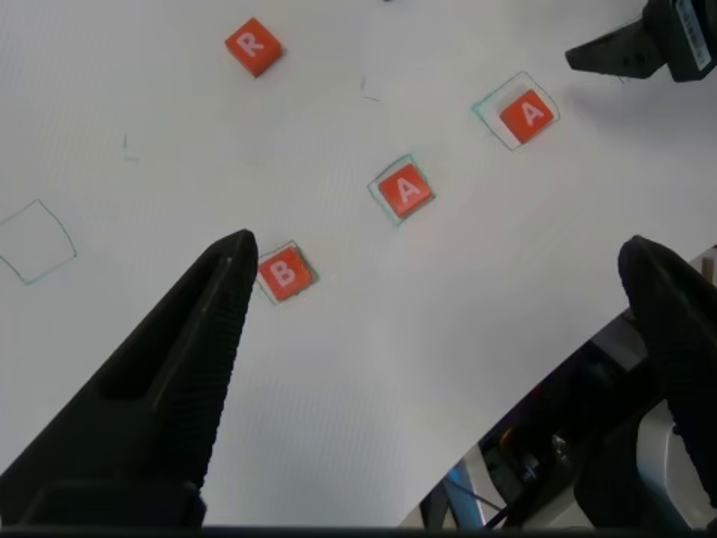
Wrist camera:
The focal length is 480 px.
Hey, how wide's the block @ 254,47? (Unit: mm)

33

